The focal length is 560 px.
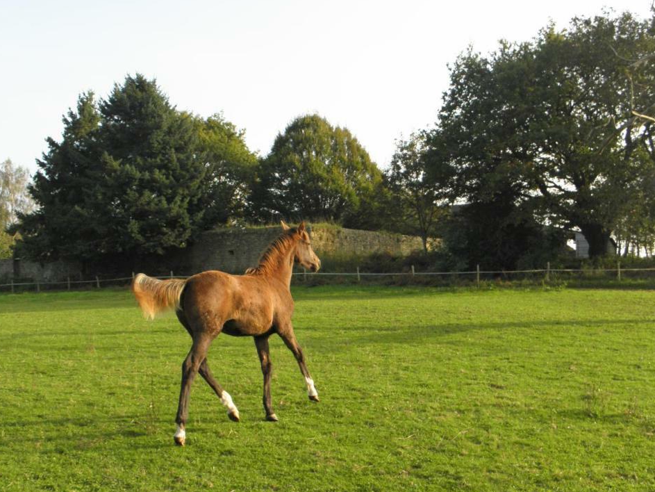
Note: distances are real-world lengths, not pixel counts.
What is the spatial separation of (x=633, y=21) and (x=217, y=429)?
91.4 feet

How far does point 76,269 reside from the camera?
4073cm

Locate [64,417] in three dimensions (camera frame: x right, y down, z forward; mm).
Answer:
(-3205, 2094, 6804)

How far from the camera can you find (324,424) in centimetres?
632

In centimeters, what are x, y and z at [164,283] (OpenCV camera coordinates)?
(-178, 41, 614)

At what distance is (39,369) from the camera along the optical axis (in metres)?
10.0

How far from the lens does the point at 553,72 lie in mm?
26909

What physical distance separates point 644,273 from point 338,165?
91.5 feet

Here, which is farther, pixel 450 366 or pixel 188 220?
pixel 188 220

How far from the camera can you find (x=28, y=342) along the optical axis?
13.4m

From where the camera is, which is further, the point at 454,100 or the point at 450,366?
the point at 454,100

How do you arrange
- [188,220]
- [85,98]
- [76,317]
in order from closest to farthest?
[76,317] → [188,220] → [85,98]

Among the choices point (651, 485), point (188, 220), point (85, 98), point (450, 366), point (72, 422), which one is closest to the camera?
point (651, 485)

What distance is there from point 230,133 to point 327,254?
29.0 meters

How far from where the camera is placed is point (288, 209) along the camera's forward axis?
48.0 metres

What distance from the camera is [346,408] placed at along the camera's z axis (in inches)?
276

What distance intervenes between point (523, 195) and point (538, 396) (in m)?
23.9

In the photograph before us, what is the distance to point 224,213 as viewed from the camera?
3940 centimetres

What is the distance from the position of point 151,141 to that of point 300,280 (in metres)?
14.8

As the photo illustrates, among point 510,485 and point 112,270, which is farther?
point 112,270

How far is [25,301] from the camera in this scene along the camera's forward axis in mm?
29259

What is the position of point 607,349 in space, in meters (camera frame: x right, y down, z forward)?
(5.48, 2.02, 10.93)

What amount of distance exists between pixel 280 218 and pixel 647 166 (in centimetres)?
2901
